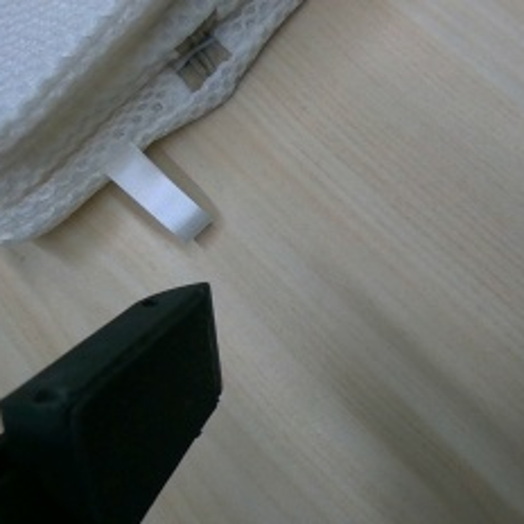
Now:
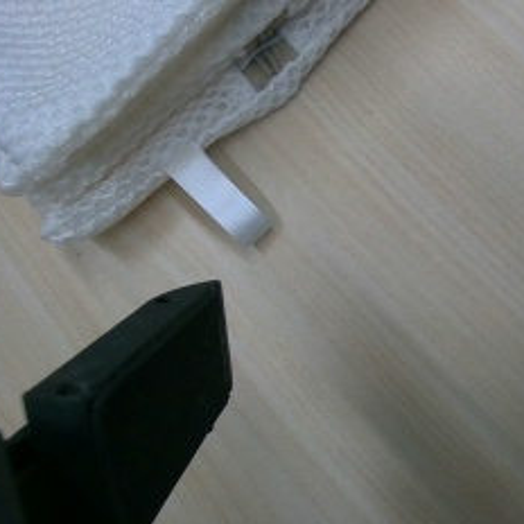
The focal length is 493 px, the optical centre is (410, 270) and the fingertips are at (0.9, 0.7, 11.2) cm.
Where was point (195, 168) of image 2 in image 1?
[134, 168]
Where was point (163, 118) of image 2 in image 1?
[100, 120]
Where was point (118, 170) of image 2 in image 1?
[57, 173]
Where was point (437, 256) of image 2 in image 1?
[372, 243]
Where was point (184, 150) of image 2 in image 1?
[121, 150]
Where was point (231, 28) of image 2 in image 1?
[160, 30]
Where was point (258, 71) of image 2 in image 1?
[193, 72]
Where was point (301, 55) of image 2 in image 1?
[234, 55]
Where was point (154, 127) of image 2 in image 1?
[91, 129]
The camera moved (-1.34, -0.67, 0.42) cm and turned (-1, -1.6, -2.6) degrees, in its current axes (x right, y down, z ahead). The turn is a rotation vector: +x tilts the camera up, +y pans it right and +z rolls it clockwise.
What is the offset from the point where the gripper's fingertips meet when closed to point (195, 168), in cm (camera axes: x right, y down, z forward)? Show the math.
In image 1: (134, 168)
Lens distortion: small
Corrected for the turn = (134, 168) rotated by (1, 1.6, 2.6) degrees = (156, 149)
Disparity in x = 156 - 195 = -39 px
Pixels from centre = 156 - 410 = -254 px
Depth = (focal length × move right - pixels from centre × move ahead) / disparity = (493 × (-1.34) - (-254) × 0.42) / (-39) = (-660.62 - (-106.68)) / (-39) = -553.94 / (-39) = 14.2 cm
Right of the camera = (x - centre x) × depth / focal length = (195 - 410) × 14.2 / 493 = -6.2 cm
Down from the camera = (y - centre y) × depth / focal length = (168 - 270) × 14.2 / 493 = -2.9 cm
Offset = (right, down, depth) - fingertips = (-6.2, -2.9, 14.2) - (0.9, 0.7, 11.2) = (-7.1, -3.6, 3.0) cm
Between the fingers? no
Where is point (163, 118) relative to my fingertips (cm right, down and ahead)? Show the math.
In image 1: (100, 120)
Lens distortion: small
Corrected for the turn = (100, 120) rotated by (1, 1.6, 2.6) degrees = (124, 100)
Disparity in x = 124 - 163 = -39 px
Pixels from centre = 124 - 410 = -286 px
Depth = (focal length × move right - pixels from centre × move ahead) / disparity = (493 × (-1.34) - (-286) × 0.42) / (-39) = (-660.62 - (-120.12)) / (-39) = -540.5 / (-39) = 13.9 cm
Right of the camera = (x - centre x) × depth / focal length = (163 - 410) × 13.9 / 493 = -7.0 cm
Down from the camera = (y - centre y) × depth / focal length = (118 - 270) × 13.9 / 493 = -4.3 cm
Offset = (right, down, depth) - fingertips = (-7.0, -4.3, 13.9) - (0.9, 0.7, 11.2) = (-7.9, -5.0, 2.7) cm
Between the fingers? no
